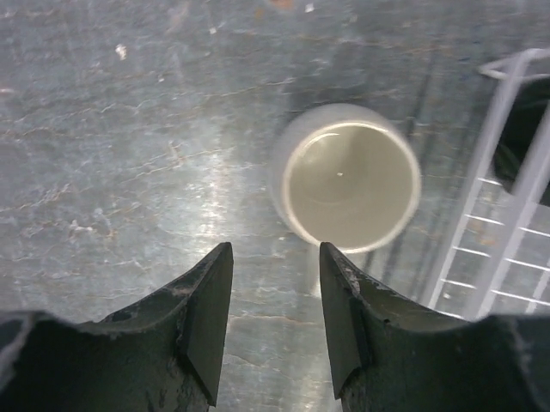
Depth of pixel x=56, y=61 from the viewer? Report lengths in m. 0.253 m
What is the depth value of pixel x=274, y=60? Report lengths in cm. 25.2 cm
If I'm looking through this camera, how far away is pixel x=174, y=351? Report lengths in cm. 6.7 cm
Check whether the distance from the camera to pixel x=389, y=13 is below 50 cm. yes
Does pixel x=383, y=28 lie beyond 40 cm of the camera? no
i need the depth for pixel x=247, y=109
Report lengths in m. 0.261 m
